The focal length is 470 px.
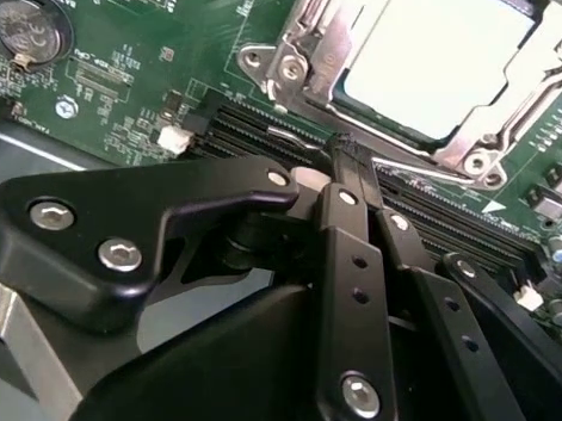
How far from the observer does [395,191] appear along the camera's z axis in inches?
6.68

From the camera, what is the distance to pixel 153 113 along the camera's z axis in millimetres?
167

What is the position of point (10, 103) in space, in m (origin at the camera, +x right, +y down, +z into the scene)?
(-0.096, -0.038, 0.170)

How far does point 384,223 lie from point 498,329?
37 mm

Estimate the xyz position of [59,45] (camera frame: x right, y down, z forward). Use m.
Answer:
(-0.070, -0.052, 0.149)

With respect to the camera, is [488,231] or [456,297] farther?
[488,231]

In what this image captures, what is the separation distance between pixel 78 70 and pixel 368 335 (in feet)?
0.444

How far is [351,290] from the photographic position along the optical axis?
8.5 centimetres

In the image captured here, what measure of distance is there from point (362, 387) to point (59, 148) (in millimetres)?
153

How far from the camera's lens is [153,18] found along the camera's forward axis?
14.6 cm

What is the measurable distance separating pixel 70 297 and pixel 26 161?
11.9cm

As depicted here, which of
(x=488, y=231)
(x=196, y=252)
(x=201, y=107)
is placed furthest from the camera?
(x=488, y=231)

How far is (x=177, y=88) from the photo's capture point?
0.160 metres

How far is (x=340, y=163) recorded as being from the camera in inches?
5.59

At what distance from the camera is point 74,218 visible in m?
0.078

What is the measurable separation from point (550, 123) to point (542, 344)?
8.3cm

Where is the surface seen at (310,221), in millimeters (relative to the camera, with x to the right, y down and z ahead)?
(7, 3, 115)

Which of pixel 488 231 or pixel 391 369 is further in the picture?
pixel 488 231

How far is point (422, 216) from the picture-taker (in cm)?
17.7

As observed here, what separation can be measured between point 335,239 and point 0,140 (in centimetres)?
13.6

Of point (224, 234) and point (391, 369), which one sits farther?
point (224, 234)

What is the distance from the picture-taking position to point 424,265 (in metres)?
0.113

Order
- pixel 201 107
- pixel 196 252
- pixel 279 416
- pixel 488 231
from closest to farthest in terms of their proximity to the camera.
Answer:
1. pixel 279 416
2. pixel 196 252
3. pixel 201 107
4. pixel 488 231
